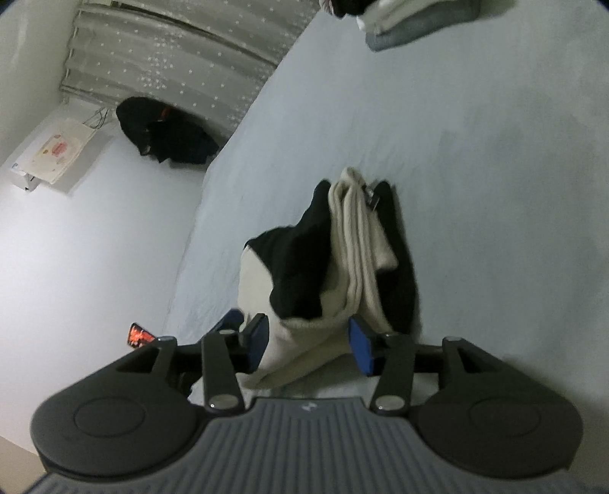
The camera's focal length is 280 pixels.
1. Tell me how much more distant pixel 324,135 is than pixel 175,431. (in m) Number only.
0.364
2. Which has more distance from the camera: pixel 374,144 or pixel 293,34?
pixel 293,34
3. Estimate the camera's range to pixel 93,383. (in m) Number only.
0.050
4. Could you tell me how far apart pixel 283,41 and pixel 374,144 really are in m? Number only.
2.202
